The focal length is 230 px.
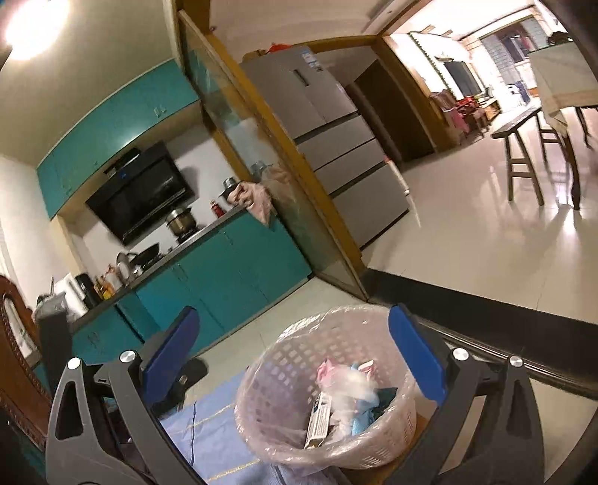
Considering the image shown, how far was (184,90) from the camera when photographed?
151.4cm

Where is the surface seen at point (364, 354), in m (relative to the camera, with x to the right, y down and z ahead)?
(0.128, 0.210, 0.384)

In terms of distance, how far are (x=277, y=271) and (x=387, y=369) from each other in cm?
143.5

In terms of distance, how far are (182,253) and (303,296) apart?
3.080 feet

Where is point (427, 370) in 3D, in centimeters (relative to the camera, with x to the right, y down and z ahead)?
(4.9, 4.8, 6.7)

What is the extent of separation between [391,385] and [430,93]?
4218 millimetres

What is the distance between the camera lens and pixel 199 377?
1.29m

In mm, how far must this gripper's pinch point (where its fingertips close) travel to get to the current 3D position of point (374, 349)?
309

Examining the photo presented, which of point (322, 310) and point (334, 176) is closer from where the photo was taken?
point (322, 310)

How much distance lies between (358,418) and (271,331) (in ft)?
4.02

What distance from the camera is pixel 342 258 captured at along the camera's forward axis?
111.3 cm

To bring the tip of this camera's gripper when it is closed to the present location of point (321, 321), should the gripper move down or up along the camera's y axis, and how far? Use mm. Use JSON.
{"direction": "down", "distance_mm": 105}

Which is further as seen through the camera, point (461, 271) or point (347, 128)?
point (347, 128)

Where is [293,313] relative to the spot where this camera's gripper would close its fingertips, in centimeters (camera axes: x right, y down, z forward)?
(-1.9, 43.8, 136.6)

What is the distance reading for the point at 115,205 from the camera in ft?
5.12

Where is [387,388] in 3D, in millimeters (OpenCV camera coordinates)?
(150, 239, 300)

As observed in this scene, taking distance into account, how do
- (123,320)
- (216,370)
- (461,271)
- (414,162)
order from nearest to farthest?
(461,271)
(123,320)
(216,370)
(414,162)

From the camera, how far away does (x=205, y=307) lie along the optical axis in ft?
5.22

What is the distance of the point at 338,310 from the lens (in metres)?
0.38

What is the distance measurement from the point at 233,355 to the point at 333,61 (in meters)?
4.25

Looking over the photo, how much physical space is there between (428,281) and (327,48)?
362.0 cm

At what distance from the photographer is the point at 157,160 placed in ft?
5.27

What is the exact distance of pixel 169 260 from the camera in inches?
58.51

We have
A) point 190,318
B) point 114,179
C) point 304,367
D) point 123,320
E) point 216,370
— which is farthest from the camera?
point 114,179

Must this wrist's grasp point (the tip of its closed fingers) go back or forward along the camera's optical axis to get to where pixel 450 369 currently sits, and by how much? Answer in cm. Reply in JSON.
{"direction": "back", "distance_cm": 7.2}

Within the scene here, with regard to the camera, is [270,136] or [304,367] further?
[270,136]

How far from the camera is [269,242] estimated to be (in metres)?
1.71
